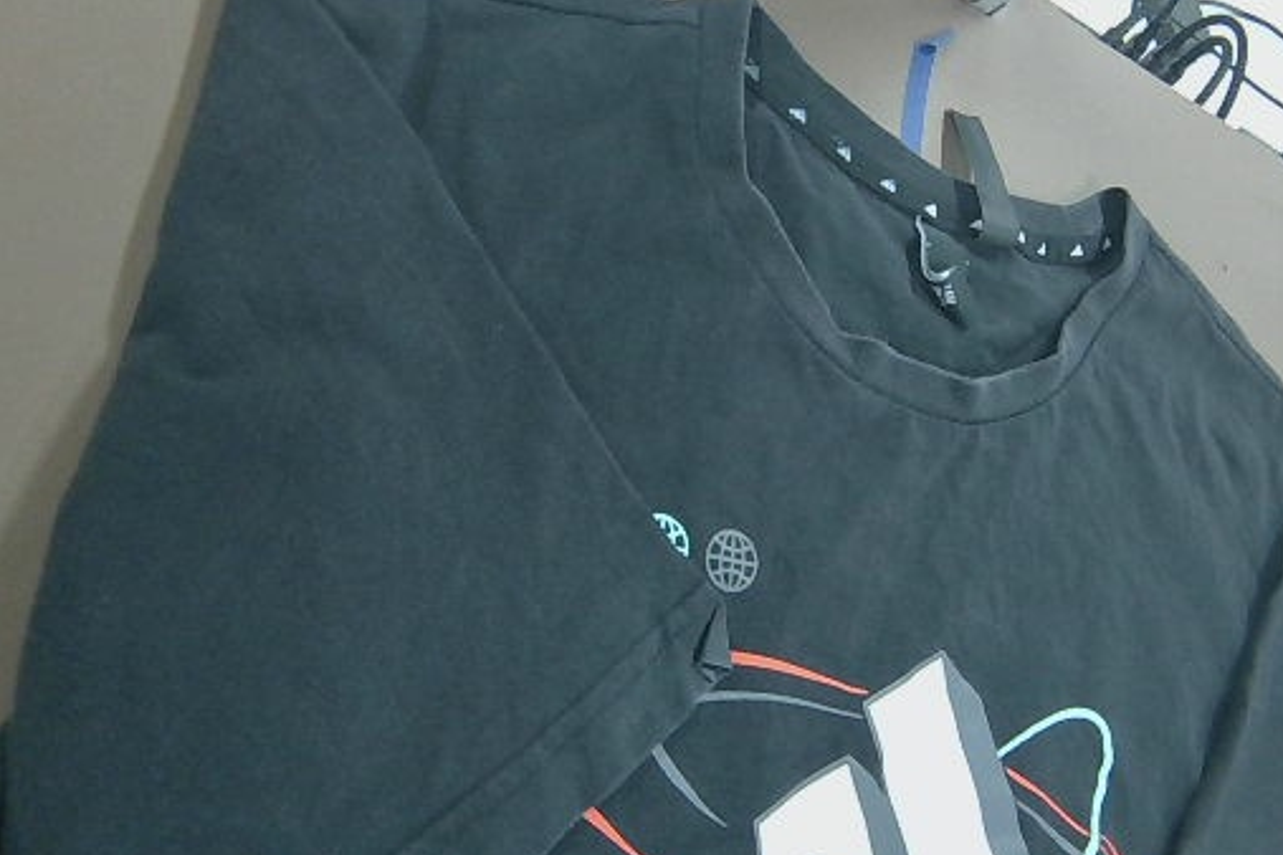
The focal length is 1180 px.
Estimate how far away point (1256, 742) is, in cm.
43.3
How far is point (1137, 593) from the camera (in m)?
0.428
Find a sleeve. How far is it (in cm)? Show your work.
Location: (365, 618)
Edges: (83, 454), (719, 668)
Size in pixels = sqrt((719 - 83)**2 + (668 - 454)**2) = 671 px
Actual size ~ 16.0 cm
Depth = focal length * actual size / size in pixels = 1180 * 16.0 / 671 = 28.1 cm
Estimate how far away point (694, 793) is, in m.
0.310
